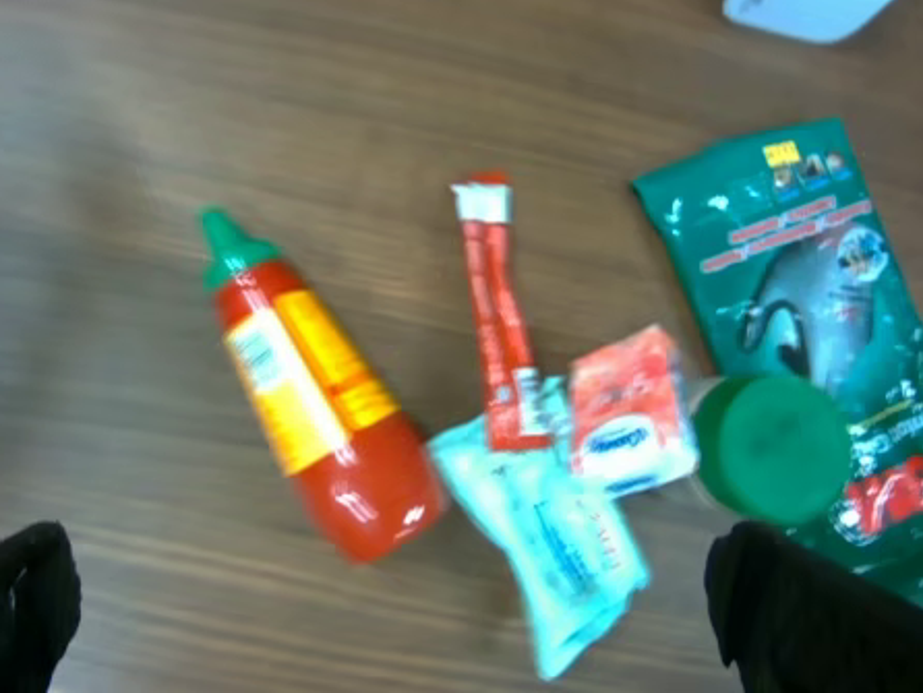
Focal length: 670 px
Pushing the teal pouch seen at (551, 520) away from the red sauce bottle seen at (344, 437): right or left, camera view?

right

After mirroring the image left-to-right, would the red sauce bottle seen at (344, 437) sit to the left or right of the teal pouch?

right

